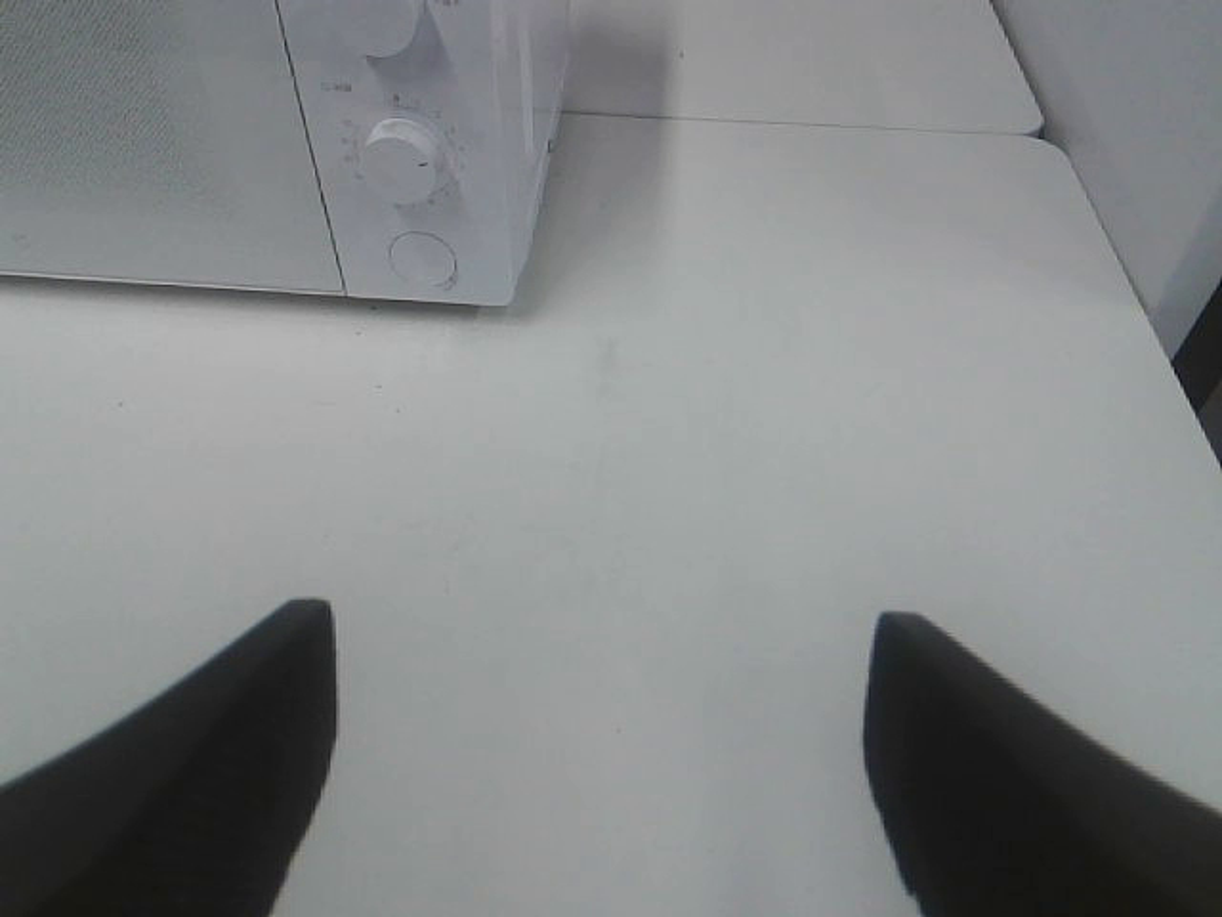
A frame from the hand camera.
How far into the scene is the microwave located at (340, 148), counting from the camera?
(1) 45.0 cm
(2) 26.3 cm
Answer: 1
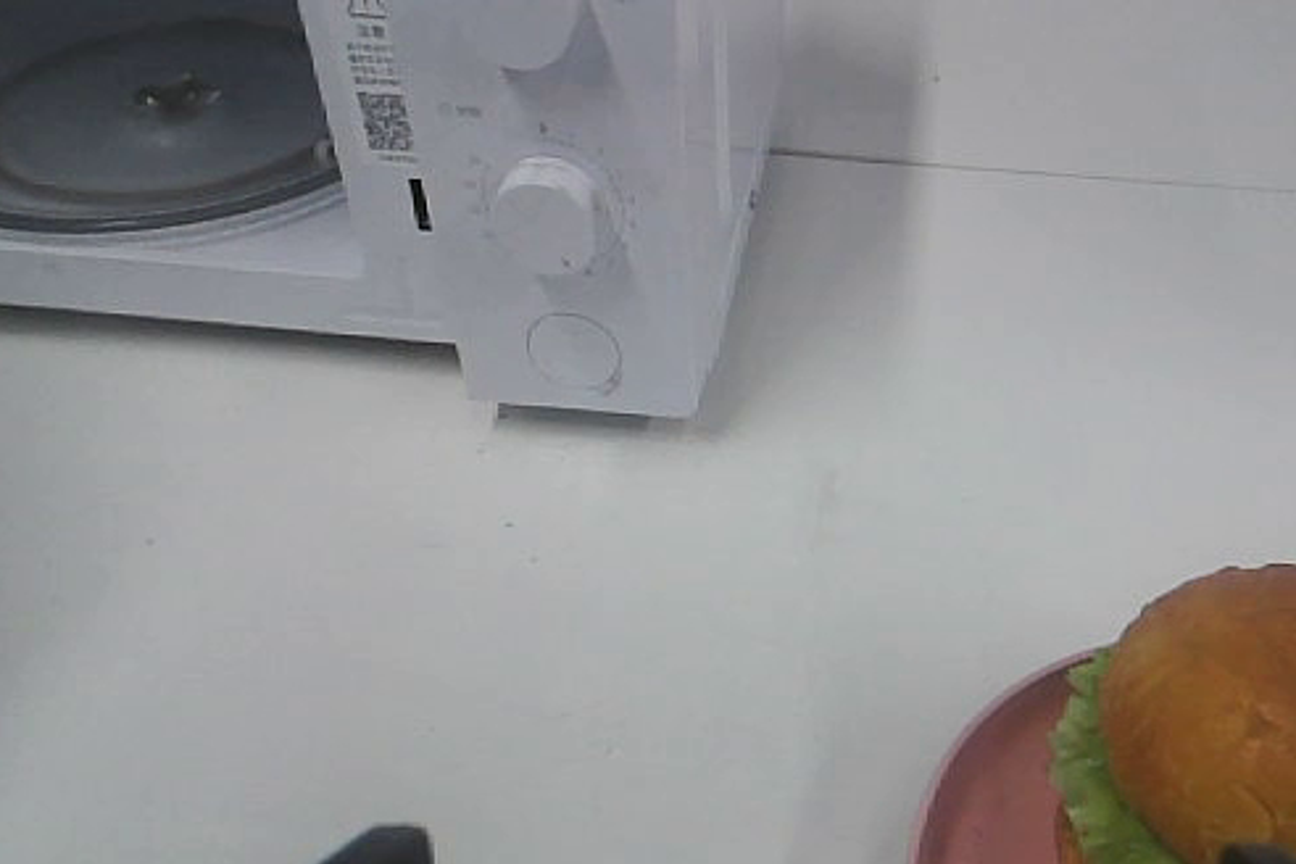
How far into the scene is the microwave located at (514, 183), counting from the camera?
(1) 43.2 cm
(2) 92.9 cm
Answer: 1
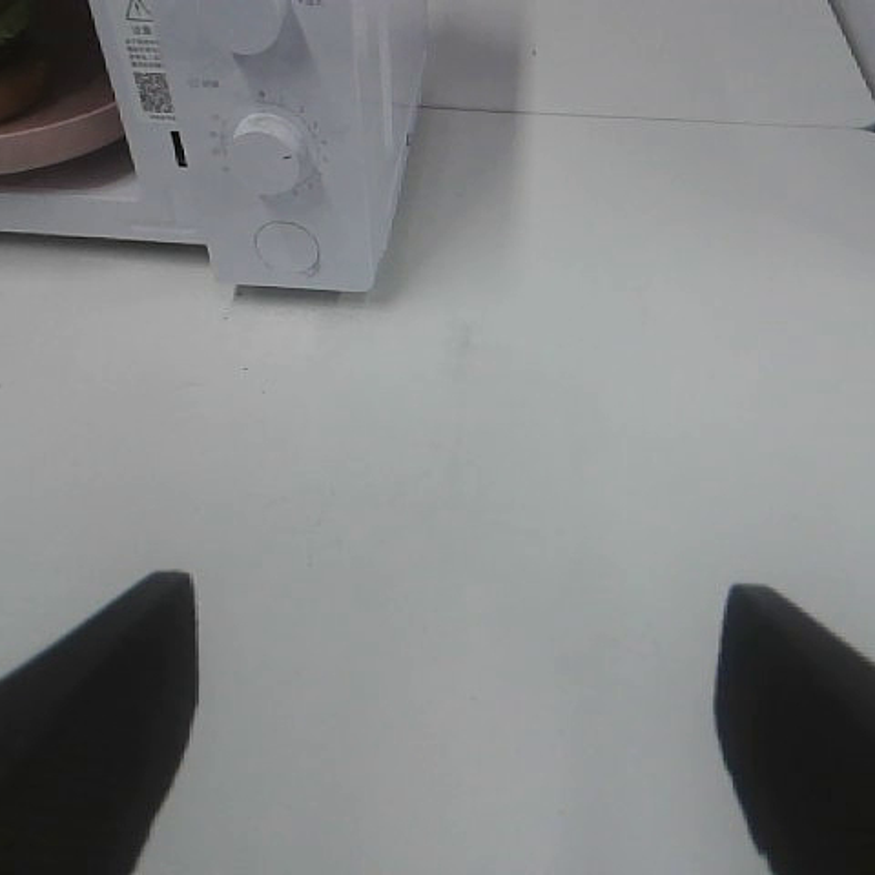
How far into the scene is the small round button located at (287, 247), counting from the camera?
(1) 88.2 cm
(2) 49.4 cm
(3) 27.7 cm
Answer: 2
